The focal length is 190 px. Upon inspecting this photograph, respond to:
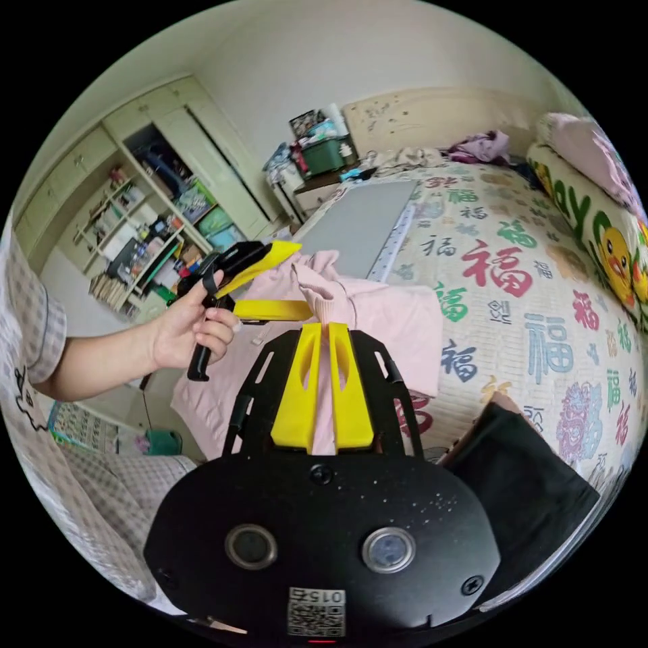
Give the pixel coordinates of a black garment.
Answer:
(520, 472)

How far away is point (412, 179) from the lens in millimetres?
1023

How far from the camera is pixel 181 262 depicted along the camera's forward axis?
225.9 centimetres

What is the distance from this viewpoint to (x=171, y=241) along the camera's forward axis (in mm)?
1888

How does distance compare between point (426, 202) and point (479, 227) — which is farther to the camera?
point (426, 202)

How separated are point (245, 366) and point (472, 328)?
0.695m

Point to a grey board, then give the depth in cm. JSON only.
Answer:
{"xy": [361, 223], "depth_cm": 90.2}

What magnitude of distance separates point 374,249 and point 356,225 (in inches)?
10.99

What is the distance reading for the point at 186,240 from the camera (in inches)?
83.07

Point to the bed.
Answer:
[540,283]

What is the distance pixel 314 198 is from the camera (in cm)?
183.4

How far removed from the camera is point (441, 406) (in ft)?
1.137

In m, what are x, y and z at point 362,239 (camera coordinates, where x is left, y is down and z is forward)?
(-0.171, -0.415, 0.803)

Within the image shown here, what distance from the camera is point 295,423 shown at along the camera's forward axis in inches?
2.54

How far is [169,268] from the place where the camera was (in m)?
2.130

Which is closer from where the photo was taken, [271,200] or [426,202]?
[426,202]

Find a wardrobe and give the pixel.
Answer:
[155,202]

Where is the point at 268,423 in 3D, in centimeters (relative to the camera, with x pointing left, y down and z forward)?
(2.1, 3.4, 6.4)

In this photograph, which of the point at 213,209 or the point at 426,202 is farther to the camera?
the point at 213,209

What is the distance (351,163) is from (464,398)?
2449mm

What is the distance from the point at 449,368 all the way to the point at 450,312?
164 millimetres
